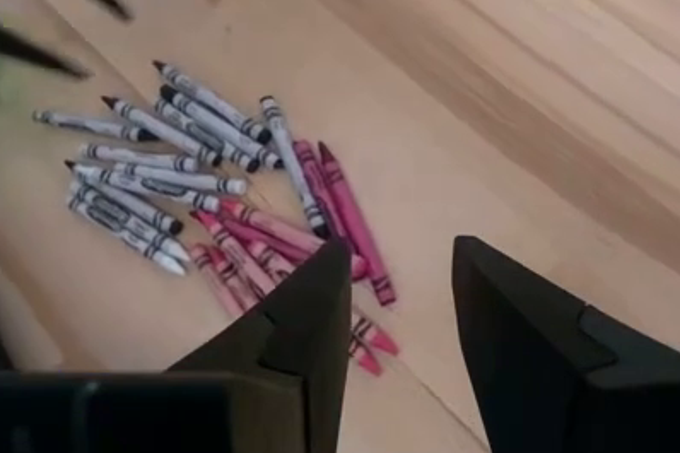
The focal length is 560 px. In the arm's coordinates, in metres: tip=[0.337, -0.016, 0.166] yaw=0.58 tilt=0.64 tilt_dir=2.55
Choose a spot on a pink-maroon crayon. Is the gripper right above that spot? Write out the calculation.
Pink-maroon crayon: at (356, 226)
Spot straight below the gripper: (474, 275)
Error right in the image ≈ -0.058 m
Error up in the image ≈ 0.025 m
Image right, in the arm's axes = (cos(yaw), sin(yaw)) = (cos(0.58), sin(0.58)) = (0.836, 0.548)
Image up, in the arm's axes = (-sin(yaw), cos(yaw)) = (-0.548, 0.836)
Move = error right × image right + error up × image up = -0.058 × (0.836, 0.548) + 0.025 × (-0.548, 0.836) = (-0.062, -0.011) m
New position = tip + move = (0.337, -0.016) + (-0.062, -0.011) = (0.275, -0.027) m
Length of the move = √((-0.062)² + (-0.011)²) = 0.063 m
Lined up (within 0.02 m)? 0.063 ≥ 0.02, so no
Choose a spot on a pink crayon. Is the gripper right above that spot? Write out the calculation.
Pink crayon: at (253, 217)
Spot straight below the gripper: (474, 275)
Error right in the image ≈ -0.114 m
Error up in the image ≈ 0.030 m
Image right, in the arm's axes = (cos(yaw), sin(yaw)) = (cos(0.58), sin(0.58)) = (0.836, 0.548)
Image up, in the arm's axes = (-sin(yaw), cos(yaw)) = (-0.548, 0.836)
Move = error right × image right + error up × image up = -0.114 × (0.836, 0.548) + 0.030 × (-0.548, 0.836) = (-0.112, -0.037) m
New position = tip + move = (0.337, -0.016) + (-0.112, -0.037) = (0.225, -0.053) m
Length of the move = √((-0.112)² + (-0.037)²) = 0.118 m
Lined up (within 0.02 m)? 0.118 ≥ 0.02, so no
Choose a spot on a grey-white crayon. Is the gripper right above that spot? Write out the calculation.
Grey-white crayon: at (274, 113)
Spot straight below the gripper: (474, 275)
Error right in the image ≈ -0.104 m
Error up in the image ≈ 0.089 m
Image right, in the arm's axes = (cos(yaw), sin(yaw)) = (cos(0.58), sin(0.58)) = (0.836, 0.548)
Image up, in the arm's axes = (-sin(yaw), cos(yaw)) = (-0.548, 0.836)
Move = error right × image right + error up × image up = -0.104 × (0.836, 0.548) + 0.089 × (-0.548, 0.836) = (-0.136, 0.017) m
New position = tip + move = (0.337, -0.016) + (-0.136, 0.017) = (0.201, 0.001) m
Length of the move = √((-0.136)² + 0.017²) = 0.137 m
Lined up (within 0.02 m)? 0.137 ≥ 0.02, so no
